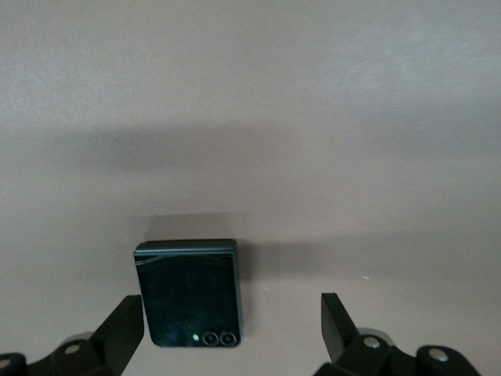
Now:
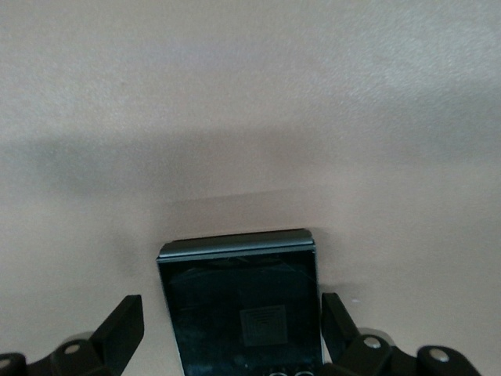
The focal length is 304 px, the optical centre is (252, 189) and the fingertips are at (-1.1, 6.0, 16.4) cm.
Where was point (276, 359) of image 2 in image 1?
[210, 324]
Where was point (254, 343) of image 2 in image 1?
[196, 312]
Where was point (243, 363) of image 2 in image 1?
[188, 325]
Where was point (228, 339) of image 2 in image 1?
[179, 308]
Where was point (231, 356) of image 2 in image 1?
[180, 319]
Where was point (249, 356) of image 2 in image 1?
[192, 321]
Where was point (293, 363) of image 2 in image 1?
[220, 326]
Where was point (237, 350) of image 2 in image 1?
[184, 316]
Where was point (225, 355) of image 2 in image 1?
[177, 319]
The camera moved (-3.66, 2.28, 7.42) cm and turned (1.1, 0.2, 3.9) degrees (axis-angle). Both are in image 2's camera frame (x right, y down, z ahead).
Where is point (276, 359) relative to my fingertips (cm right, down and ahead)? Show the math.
Same point in image 1: (210, 324)
Lens distortion: small
Without the rotation = (210, 324) rotated by (-1.1, -0.2, -3.9) degrees = (218, 334)
Shift in x = 218 - 276 = -58 px
Pixels from centre = 218 - 252 = -34 px
Depth = (focal length * move right - pixels from centre * move ahead) / shift = (304 * (-3.66) - (-34) * 7.42) / (-58) = (-1112.64 - (-252.28)) / (-58) = -860.36 / (-58) = 14.8 cm
Right of the camera = (x - centre x) * depth / focal length = (276 - 252) * 14.8 / 304 = 1.2 cm
Down from the camera = (y - centre y) * depth / focal length = (359 - 189) * 14.8 / 304 = 8.3 cm
Offset = (right, down, depth) - fingertips = (1.2, 8.3, 14.8) - (-1.1, 6.0, 16.4) = (2.3, 2.3, -1.6) cm
Between the fingers? no
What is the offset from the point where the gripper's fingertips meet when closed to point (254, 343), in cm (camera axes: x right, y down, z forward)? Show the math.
Same point in image 1: (196, 312)
Lens distortion: small
Without the rotation = (196, 312) rotated by (-1.1, -0.2, -3.9) degrees = (203, 323)
Shift in x = 203 - 254 = -51 px
Pixels from centre = 203 - 252 = -49 px
Depth = (focal length * move right - pixels from centre * move ahead) / shift = (304 * (-3.66) - (-49) * 7.42) / (-51) = (-1112.64 - (-363.58)) / (-51) = -749.06 / (-51) = 14.7 cm
Right of the camera = (x - centre x) * depth / focal length = (254 - 252) * 14.7 / 304 = 0.1 cm
Down from the camera = (y - centre y) * depth / focal length = (343 - 189) * 14.7 / 304 = 7.4 cm
Offset = (right, down, depth) - fingertips = (0.1, 7.4, 14.7) - (-1.1, 6.0, 16.4) = (1.2, 1.4, -1.7) cm
Between the fingers? maybe
